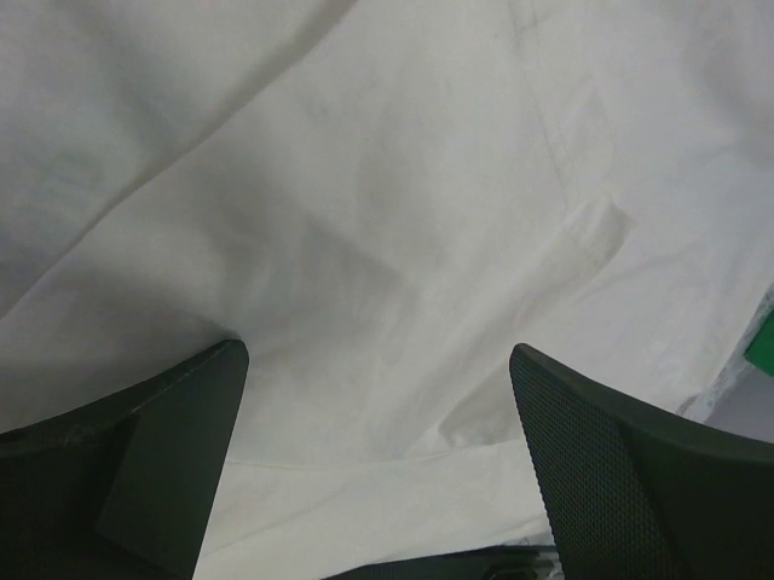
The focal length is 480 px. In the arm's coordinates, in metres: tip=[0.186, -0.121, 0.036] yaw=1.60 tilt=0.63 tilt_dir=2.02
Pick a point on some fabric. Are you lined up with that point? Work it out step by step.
Fabric: pixel (388, 192)
Going straight down, the gripper lands at: (335, 312)
Gap right in the picture ≈ 0.021 m
Gap up in the picture ≈ 0.040 m
Picture right, in the arm's axes = (cos(yaw), sin(yaw)) = (cos(1.60), sin(1.60)) = (-0.029, 1.000)
Picture up, in the arm's axes = (-sin(yaw), cos(yaw)) = (-1.000, -0.029)
Move = gap right * picture right + gap up * picture up = 0.021 * (-0.029, 1.000) + 0.040 * (-1.000, -0.029) = (-0.041, 0.020) m
Target = tip + move = (0.186, -0.121) + (-0.041, 0.020) = (0.145, -0.101) m
Distance to move = sqrt((-0.041)^2 + 0.020^2) = 0.046 m
Lined up (within 0.02 m)? 0.046 >= 0.02, so no
